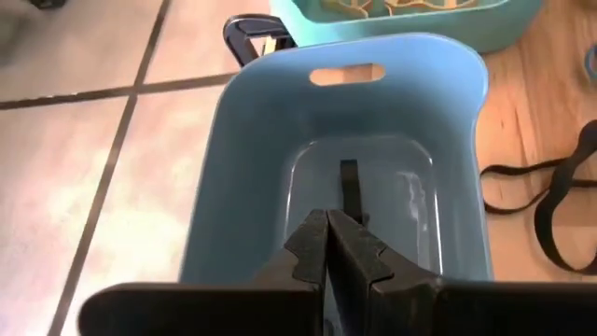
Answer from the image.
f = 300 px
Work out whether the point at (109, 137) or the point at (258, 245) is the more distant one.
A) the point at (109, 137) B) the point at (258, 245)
A) the point at (109, 137)

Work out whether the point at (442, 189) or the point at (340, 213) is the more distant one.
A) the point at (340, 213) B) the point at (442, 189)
B) the point at (442, 189)

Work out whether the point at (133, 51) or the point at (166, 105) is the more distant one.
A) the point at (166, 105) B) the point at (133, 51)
B) the point at (133, 51)

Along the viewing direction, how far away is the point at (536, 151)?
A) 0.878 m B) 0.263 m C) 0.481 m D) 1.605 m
B) 0.263 m

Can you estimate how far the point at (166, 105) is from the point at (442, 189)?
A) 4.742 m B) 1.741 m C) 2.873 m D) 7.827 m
B) 1.741 m

